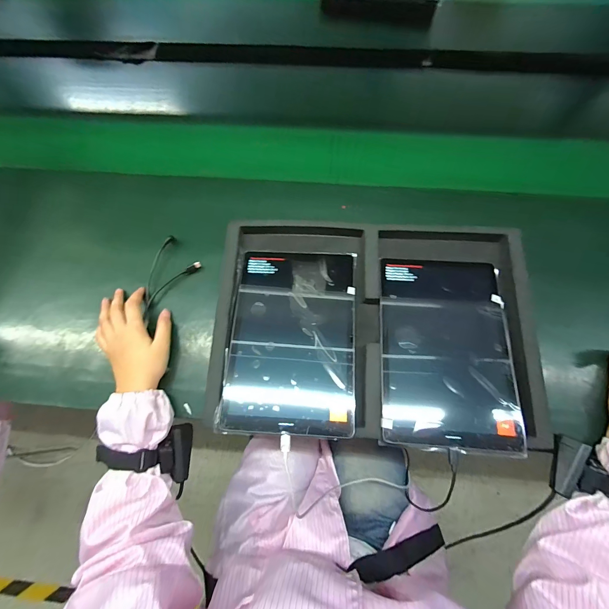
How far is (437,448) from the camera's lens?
381mm

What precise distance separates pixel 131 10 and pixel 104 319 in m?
1.145

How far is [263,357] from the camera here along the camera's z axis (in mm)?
417

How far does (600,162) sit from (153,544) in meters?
1.225

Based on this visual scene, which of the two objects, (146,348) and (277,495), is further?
(277,495)

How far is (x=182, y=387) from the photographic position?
1.454 feet

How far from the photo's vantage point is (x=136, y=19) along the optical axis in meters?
1.033

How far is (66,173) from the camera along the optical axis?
62.8 cm

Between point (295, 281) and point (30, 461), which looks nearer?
point (295, 281)

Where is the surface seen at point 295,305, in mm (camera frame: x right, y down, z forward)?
(-13, 1, 450)

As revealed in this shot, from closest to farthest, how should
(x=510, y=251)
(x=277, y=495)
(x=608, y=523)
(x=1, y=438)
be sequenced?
(x=608, y=523), (x=510, y=251), (x=277, y=495), (x=1, y=438)

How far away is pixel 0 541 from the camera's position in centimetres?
100.3

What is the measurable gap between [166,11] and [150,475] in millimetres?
1375

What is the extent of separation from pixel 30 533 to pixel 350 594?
4.412ft

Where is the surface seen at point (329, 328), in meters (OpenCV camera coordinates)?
(0.034, 0.033, 0.435)

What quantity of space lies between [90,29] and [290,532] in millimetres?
1479

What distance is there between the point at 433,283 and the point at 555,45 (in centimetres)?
96.7

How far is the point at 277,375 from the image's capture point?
41.1 cm

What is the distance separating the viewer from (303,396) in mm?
401

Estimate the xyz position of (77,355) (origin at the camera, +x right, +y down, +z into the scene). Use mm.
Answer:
(-337, 75, 466)

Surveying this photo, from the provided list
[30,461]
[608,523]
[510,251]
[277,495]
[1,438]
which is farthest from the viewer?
[30,461]

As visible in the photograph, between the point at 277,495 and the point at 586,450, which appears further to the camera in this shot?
the point at 277,495

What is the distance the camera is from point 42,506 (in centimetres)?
109.1
